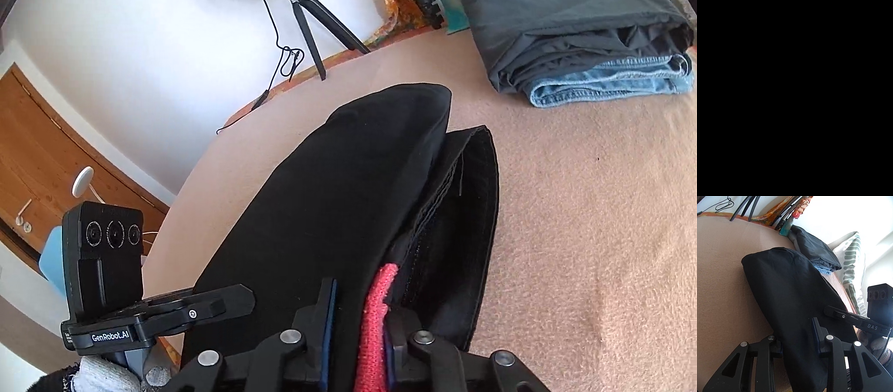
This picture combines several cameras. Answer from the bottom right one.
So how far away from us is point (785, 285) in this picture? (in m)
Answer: Roughly 0.145 metres.
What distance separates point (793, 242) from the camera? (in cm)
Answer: That's 37.6 centimetres.
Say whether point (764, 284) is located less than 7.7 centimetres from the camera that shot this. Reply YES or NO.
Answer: NO.
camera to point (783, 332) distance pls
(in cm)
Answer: I'd say 9.8 centimetres.
